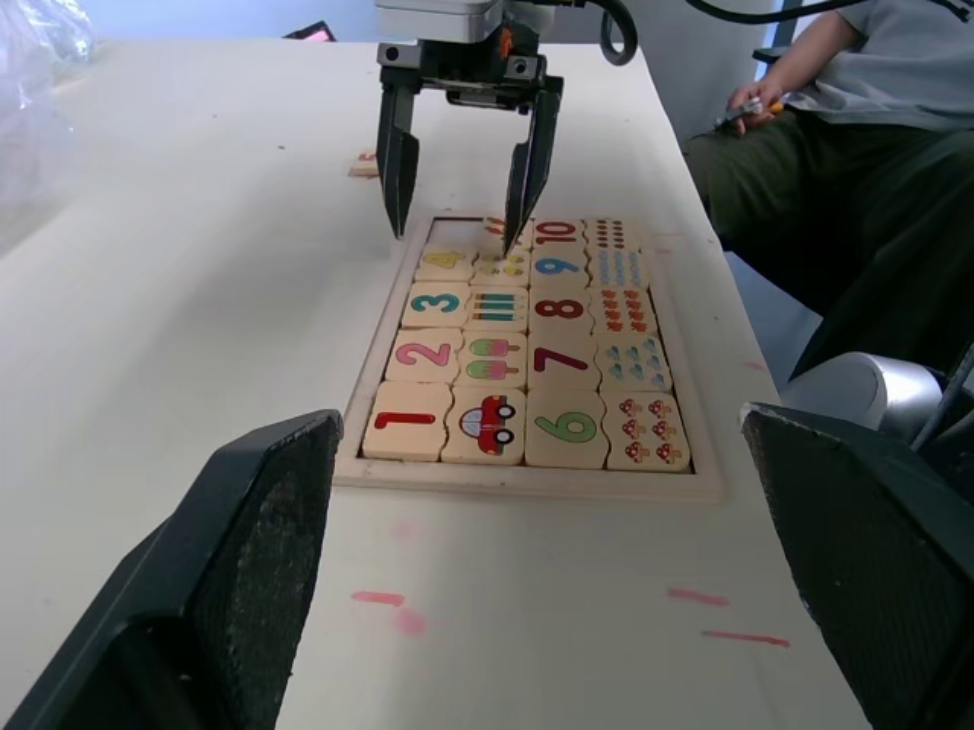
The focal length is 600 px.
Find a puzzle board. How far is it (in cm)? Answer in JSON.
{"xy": [525, 371], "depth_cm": 23.9}
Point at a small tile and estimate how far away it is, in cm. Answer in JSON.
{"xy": [484, 422], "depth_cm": 21.9}
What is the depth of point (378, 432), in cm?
21.6
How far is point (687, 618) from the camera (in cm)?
16.5
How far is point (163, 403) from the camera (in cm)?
23.3
